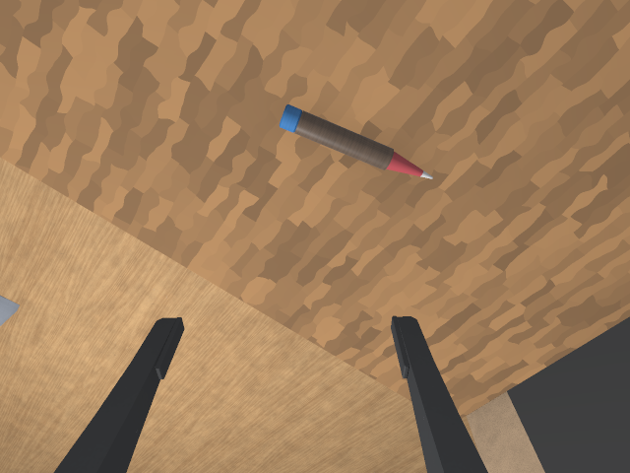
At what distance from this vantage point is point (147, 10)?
234 mm

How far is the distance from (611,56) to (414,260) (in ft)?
0.616

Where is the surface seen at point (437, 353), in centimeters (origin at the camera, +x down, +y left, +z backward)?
(11.6, -12.2, -37.2)

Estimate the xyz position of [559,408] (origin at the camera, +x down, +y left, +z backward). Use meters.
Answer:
(0.252, -0.359, -0.549)

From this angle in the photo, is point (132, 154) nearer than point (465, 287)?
Yes

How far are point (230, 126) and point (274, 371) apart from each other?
127.0cm

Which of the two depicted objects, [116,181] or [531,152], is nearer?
[531,152]

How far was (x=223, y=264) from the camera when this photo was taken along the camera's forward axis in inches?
12.94

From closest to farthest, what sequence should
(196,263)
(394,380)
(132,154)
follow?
(132,154) → (196,263) → (394,380)

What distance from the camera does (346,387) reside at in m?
1.426

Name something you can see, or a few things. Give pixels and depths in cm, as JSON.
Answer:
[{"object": "marker", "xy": [346, 142], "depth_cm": 25.5}]

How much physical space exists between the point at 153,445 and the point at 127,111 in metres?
1.832

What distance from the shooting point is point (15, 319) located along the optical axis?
4.315ft

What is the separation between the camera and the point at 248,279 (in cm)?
33.6

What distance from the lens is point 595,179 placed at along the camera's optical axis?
278mm

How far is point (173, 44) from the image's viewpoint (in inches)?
9.58

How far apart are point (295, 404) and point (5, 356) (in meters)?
1.114

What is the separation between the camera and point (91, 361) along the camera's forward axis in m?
1.407
